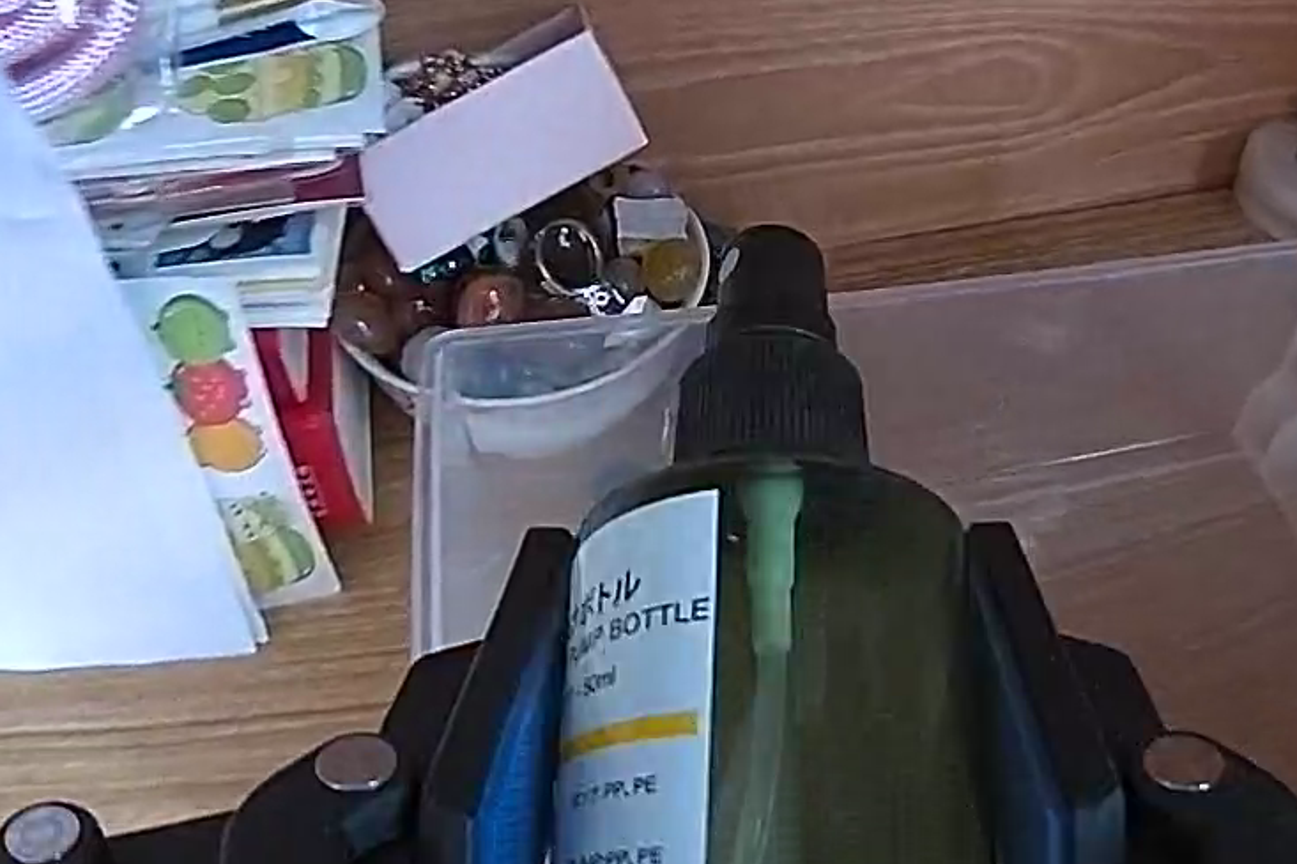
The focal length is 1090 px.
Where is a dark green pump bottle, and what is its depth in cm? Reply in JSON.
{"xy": [770, 859], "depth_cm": 7.6}
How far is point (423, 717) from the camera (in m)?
0.09
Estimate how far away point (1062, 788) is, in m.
0.07
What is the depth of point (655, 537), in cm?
9.6
